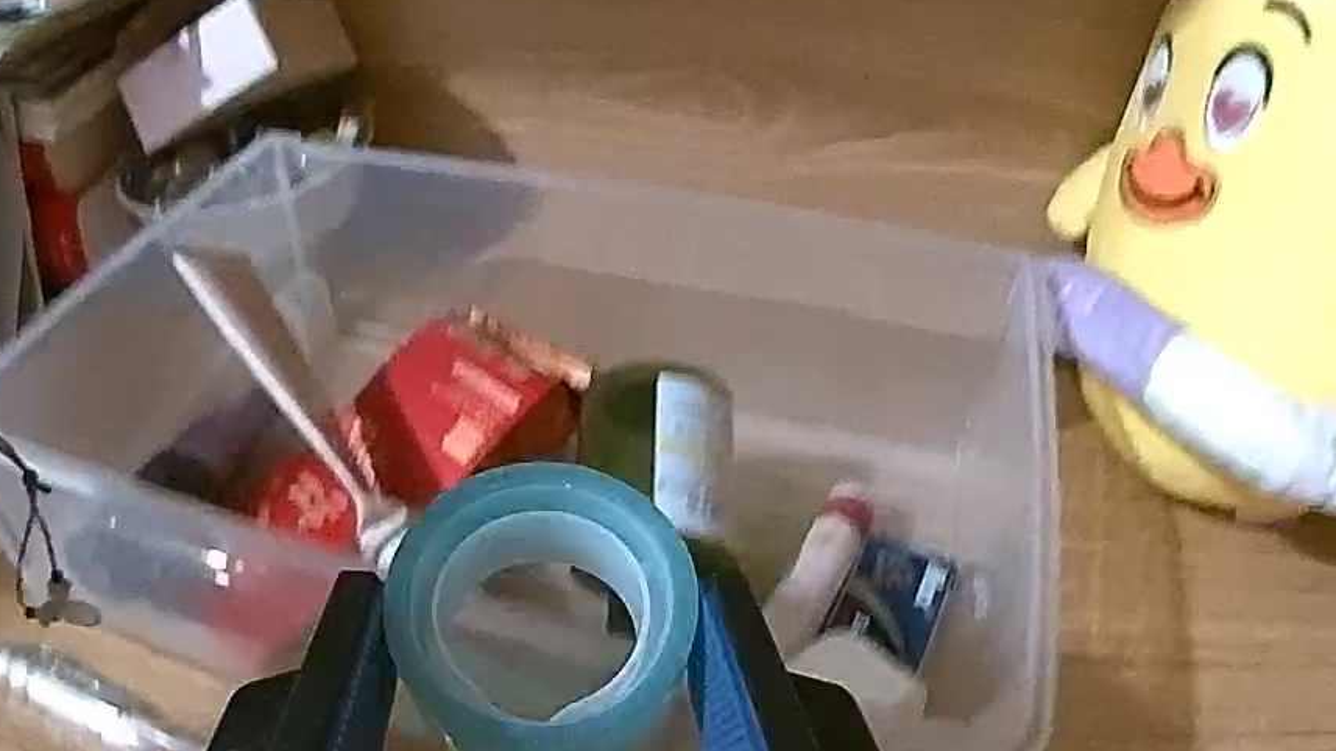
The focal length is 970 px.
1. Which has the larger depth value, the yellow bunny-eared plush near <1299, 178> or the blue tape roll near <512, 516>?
The yellow bunny-eared plush.
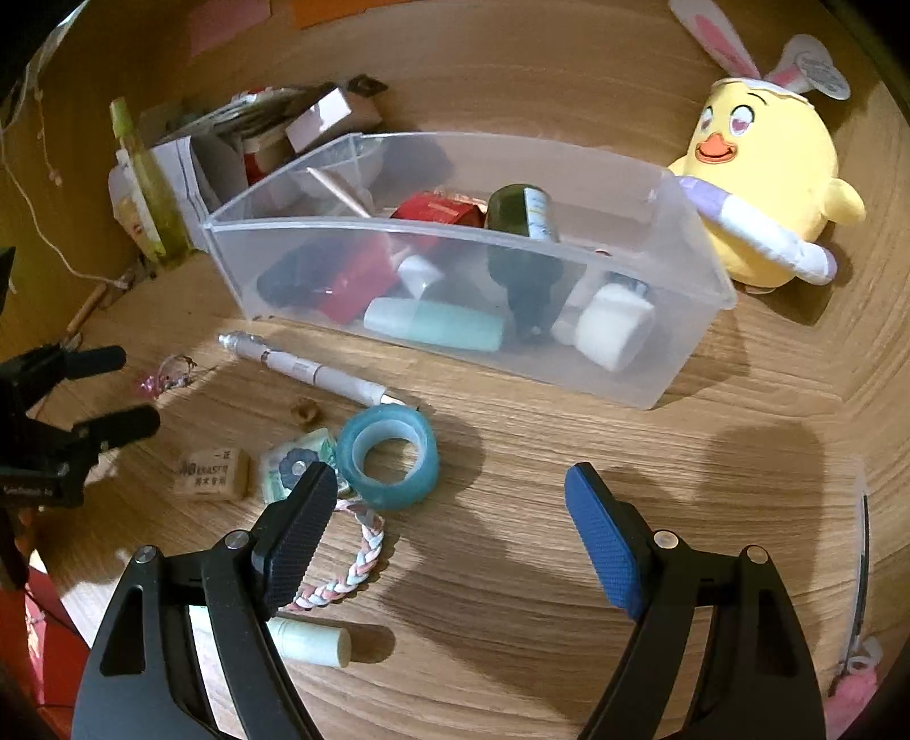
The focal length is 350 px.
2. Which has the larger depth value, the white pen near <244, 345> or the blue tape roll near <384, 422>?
The white pen.
